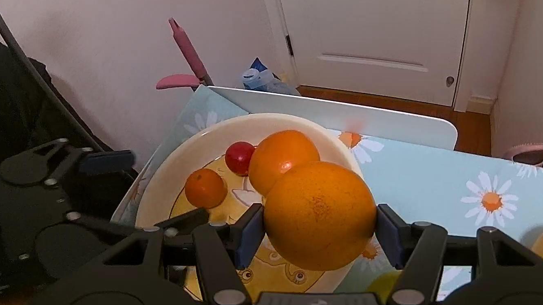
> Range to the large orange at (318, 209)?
Approx. 12.1 centimeters.
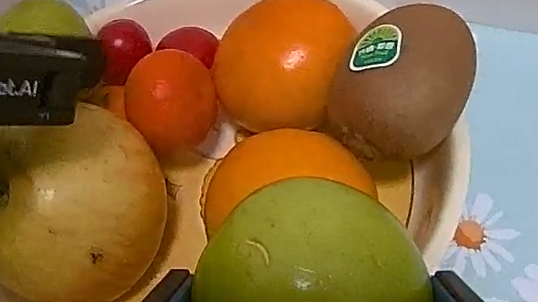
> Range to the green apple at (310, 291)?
Approx. 11.7 centimeters.
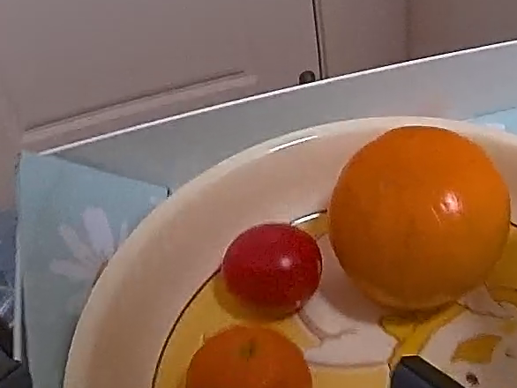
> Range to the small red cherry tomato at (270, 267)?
Approx. 21.3 centimeters.
